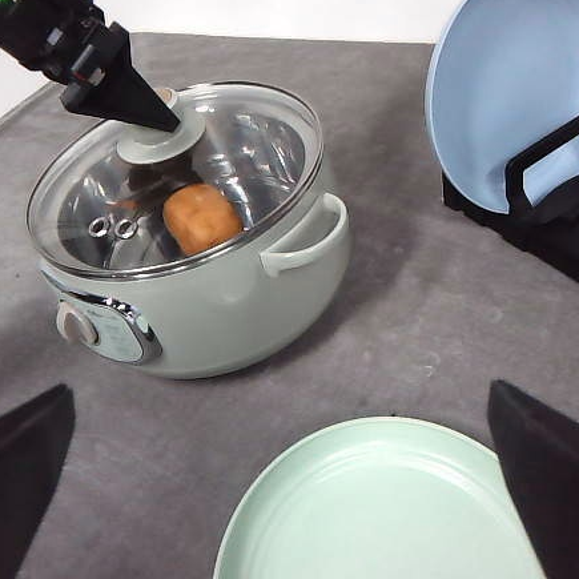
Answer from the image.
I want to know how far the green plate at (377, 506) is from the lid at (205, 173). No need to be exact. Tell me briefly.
32 centimeters
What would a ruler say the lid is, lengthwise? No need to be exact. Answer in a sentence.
I make the lid about 23 centimeters.
